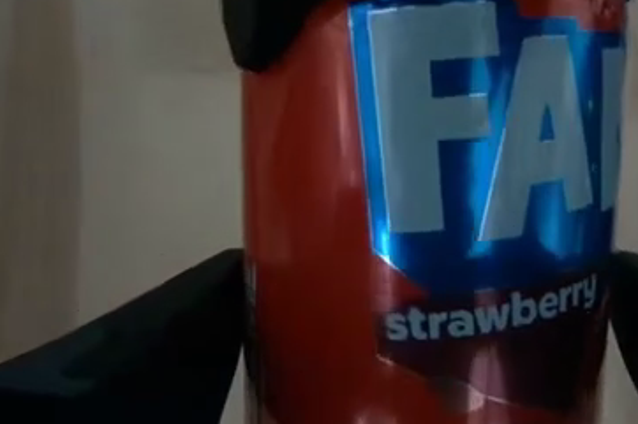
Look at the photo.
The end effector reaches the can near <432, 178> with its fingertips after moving 1cm to the left, 3cm up and 3cm back.
